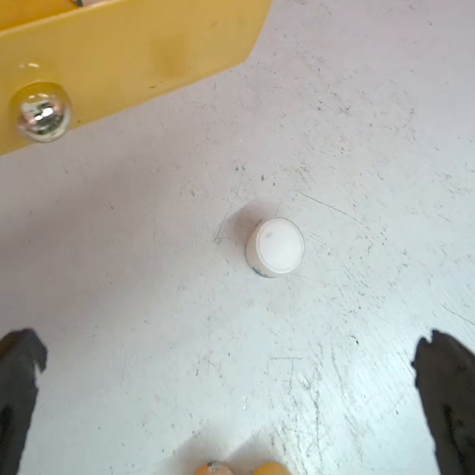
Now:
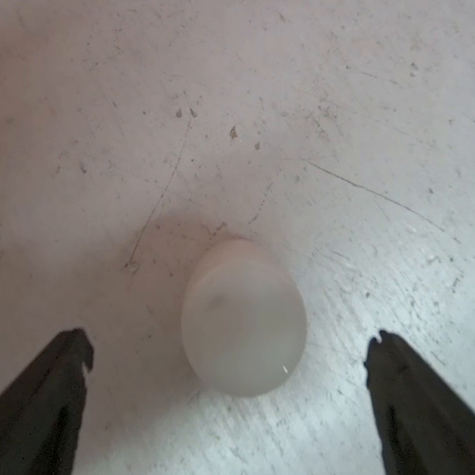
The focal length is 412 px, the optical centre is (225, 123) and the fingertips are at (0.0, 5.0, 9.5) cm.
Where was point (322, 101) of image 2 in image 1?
[302, 164]
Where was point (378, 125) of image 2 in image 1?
[328, 175]
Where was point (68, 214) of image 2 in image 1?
[187, 213]
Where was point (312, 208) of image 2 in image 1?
[301, 212]
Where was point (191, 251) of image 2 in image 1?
[245, 232]
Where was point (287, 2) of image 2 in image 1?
[284, 119]
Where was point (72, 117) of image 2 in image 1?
[187, 169]
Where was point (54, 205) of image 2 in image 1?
[180, 210]
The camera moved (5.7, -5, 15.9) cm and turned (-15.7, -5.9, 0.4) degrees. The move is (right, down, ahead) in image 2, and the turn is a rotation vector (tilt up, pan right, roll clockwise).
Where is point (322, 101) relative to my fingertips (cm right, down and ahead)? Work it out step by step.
In image 1: (302, 164)
Lens distortion: small, but non-square pixels can throw off triangulation
Estimated depth ≈ 14.8 cm
Right of the camera = (x − centre x) × depth ÷ focal length = (322 − 225) × 14.8 ÷ 412 = 3.5 cm
Down from the camera = (y − centre y) × depth ÷ focal length = (101 − 123) × 14.8 ÷ 412 = -0.8 cm
Offset = (right, down, depth) − fingertips = (3.5, -0.8, 14.8) − (0.0, 5.0, 9.5) = (3.5, -5.8, 5.3) cm
If I closed now, would that point be between the fingertips? no
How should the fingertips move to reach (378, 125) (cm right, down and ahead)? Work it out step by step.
In image 1: (328, 175)
Lens distortion: small, but non-square pixels can throw off triangulation
Estimated depth ≈ 14.8 cm
Right of the camera = (x − centre x) × depth ÷ focal length = (378 − 225) × 14.8 ÷ 412 = 5.5 cm
Down from the camera = (y − centre y) × depth ÷ focal length = (125 − 123) × 14.8 ÷ 412 = 0.1 cm
Offset = (right, down, depth) − fingertips = (5.5, 0.1, 14.8) − (0.0, 5.0, 9.5) = (5.5, -4.9, 5.3) cm
If I closed now, would that point be between the fingertips? no
